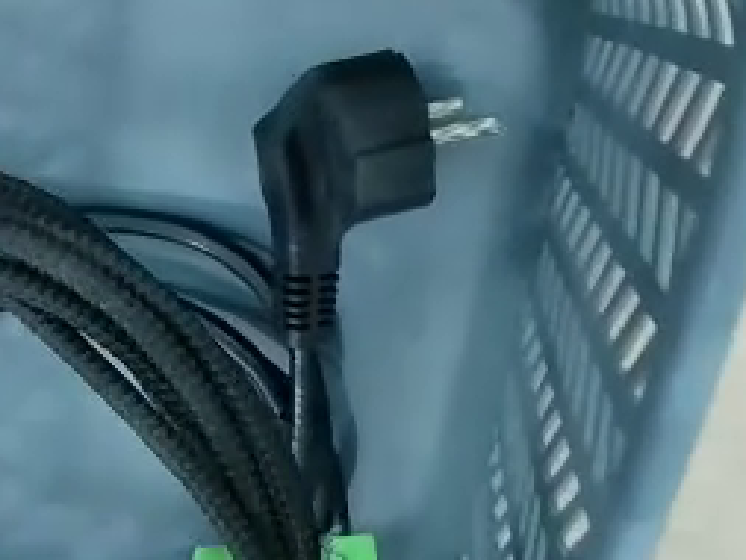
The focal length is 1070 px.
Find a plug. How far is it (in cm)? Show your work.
Pixel: (349, 145)
Opposite edges: (263, 114), (382, 217)
Size in pixels = √((382 − 263)² + (217 − 114)²) = 157 px
Actual size ≈ 3.4 cm
Distance = focal length × actual size ÷ size in pixels = 1070 × 3.4 ÷ 157 = 23.2 cm
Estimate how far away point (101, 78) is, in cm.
26.6
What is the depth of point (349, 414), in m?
0.284
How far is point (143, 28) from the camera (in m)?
0.260
